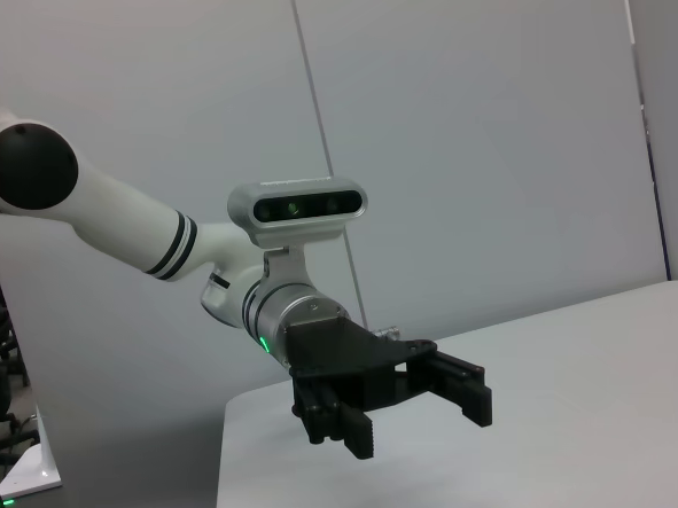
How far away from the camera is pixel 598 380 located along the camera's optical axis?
0.67 meters

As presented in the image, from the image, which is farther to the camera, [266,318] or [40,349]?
[40,349]

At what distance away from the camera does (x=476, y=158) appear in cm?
91.8

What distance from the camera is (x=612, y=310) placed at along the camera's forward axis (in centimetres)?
87.4

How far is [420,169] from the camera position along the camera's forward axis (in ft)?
3.00

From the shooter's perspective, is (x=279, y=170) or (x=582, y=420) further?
(x=279, y=170)

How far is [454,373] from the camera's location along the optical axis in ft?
1.46

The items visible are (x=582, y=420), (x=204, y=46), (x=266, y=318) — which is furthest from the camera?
(x=204, y=46)

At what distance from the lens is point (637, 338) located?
75.9cm

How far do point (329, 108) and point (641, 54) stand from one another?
0.41m

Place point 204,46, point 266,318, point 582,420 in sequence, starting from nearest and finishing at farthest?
point 266,318
point 582,420
point 204,46

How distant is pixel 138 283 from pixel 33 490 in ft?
1.74

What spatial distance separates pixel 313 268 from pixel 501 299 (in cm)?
26.1

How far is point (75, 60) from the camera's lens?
852 millimetres

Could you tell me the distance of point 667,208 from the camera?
92.7 cm

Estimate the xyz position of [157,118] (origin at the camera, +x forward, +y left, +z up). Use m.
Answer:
(0.871, 0.226, 0.169)

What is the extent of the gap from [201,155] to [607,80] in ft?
1.75

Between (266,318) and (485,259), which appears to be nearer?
(266,318)

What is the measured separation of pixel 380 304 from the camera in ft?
3.08

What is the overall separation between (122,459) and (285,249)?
21.02 inches

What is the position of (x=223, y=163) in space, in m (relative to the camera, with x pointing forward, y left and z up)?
(0.885, 0.147, 0.115)

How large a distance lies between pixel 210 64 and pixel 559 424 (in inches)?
22.91

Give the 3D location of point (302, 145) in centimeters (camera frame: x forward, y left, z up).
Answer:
(89.1, 4.7, 14.0)
